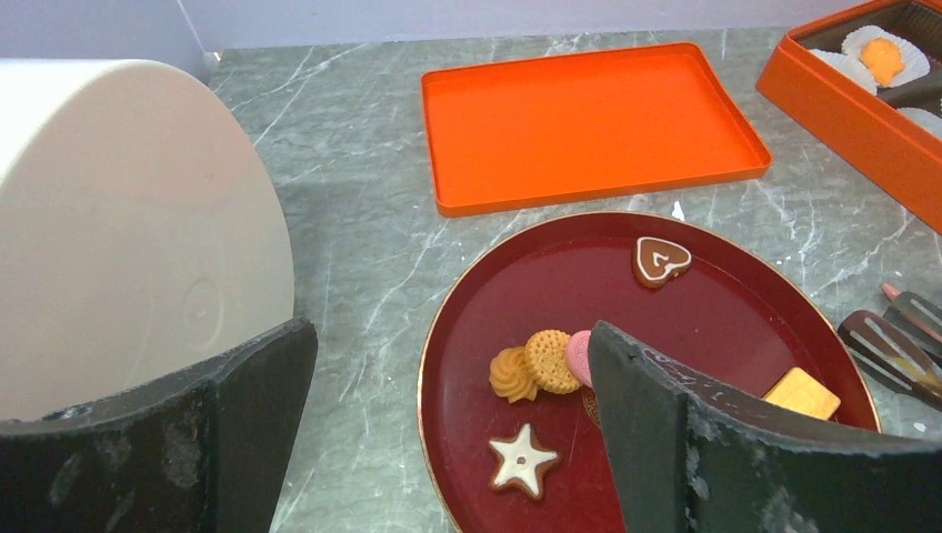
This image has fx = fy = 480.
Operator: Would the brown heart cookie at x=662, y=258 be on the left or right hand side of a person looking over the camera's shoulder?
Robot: right
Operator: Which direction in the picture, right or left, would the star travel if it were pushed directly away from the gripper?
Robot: right
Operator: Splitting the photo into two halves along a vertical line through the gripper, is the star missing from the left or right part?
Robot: left
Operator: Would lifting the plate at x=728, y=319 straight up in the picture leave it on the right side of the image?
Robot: yes
